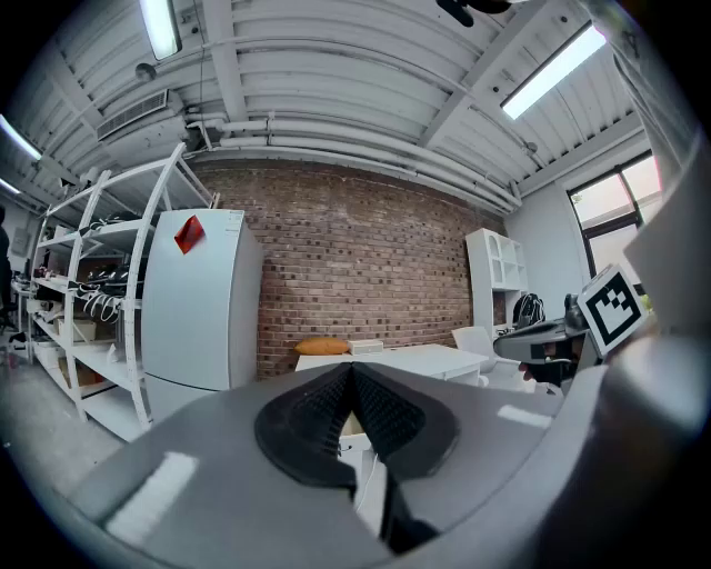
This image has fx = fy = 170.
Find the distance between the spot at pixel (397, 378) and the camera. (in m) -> 0.08 m
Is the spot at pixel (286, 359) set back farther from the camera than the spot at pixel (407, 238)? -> no
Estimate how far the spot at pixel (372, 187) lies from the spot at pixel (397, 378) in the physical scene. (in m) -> 1.92 m
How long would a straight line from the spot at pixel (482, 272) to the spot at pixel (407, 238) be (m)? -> 0.96 m
